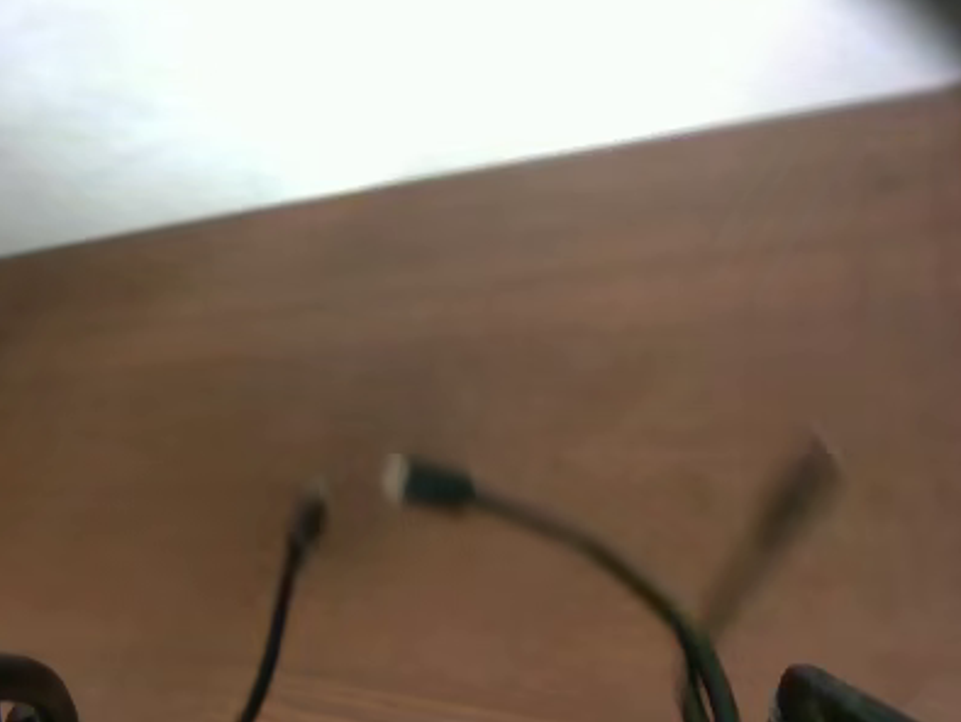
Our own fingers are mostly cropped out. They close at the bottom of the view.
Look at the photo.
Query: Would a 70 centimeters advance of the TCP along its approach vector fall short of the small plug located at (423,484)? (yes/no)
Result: no
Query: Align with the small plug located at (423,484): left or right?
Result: The answer is right.
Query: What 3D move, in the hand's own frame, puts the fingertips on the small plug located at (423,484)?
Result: You'd move 1.7 centimeters right, 17.0 centimeters down and 36.2 centimeters forward.
